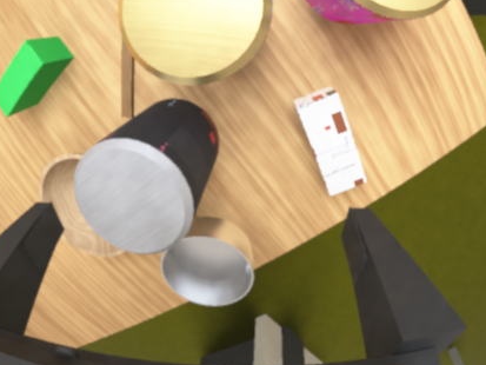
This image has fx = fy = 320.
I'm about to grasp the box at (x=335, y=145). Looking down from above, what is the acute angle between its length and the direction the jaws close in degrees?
66°.
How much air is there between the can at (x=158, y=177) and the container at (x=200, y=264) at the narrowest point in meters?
0.036 m.
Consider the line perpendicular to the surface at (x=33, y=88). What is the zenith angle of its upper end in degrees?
89°.
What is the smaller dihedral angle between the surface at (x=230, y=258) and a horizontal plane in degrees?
0°.
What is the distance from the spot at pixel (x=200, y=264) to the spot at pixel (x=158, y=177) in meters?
0.182 m.
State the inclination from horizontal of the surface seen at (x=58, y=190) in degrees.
63°.
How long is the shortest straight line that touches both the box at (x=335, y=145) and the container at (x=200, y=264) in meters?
0.087 m.
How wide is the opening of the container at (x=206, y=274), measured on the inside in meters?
0.082 m.
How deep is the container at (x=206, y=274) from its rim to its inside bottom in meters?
0.033 m.
